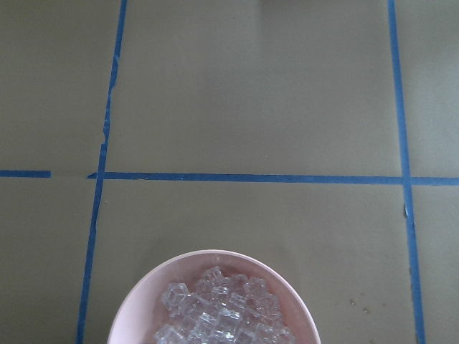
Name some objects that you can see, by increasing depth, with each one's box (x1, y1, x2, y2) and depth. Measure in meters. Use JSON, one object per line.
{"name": "pink bowl", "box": [108, 249, 321, 344], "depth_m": 0.360}
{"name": "clear plastic cube", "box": [192, 312, 217, 339], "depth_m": 0.366}
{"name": "clear plastic cube", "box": [263, 310, 283, 328], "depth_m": 0.366}
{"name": "clear plastic cube", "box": [214, 308, 242, 340], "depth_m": 0.366}
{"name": "clear plastic cube", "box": [243, 308, 264, 332], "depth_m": 0.366}
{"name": "clear plastic cube", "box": [174, 316, 197, 337], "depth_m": 0.367}
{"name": "clear plastic cube", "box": [153, 324, 174, 340], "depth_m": 0.370}
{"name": "clear plastic cube", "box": [227, 292, 247, 313], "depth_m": 0.372}
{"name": "clear plastic cube", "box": [244, 277, 267, 298], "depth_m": 0.372}
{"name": "clear plastic cube", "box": [181, 293, 209, 319], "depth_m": 0.373}
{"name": "clear plastic cube", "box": [211, 287, 230, 307], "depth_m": 0.375}
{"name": "clear plastic cube", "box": [161, 283, 189, 311], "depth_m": 0.377}
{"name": "clear plastic cube", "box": [230, 274, 248, 296], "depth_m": 0.380}
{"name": "clear plastic cube", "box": [195, 280, 214, 298], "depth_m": 0.381}
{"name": "clear plastic cube", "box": [202, 267, 224, 287], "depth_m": 0.382}

